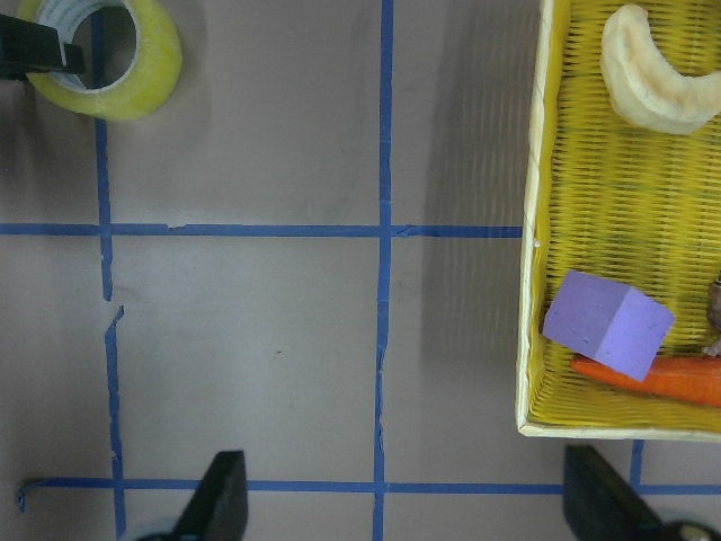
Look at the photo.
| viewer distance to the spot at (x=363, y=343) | 46.8 cm |
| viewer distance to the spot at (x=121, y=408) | 48.0 cm |
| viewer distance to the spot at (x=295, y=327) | 46.7 cm |
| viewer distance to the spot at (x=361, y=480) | 48.6 cm |
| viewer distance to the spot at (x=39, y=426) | 48.4 cm |
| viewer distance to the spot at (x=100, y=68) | 43.9 cm |
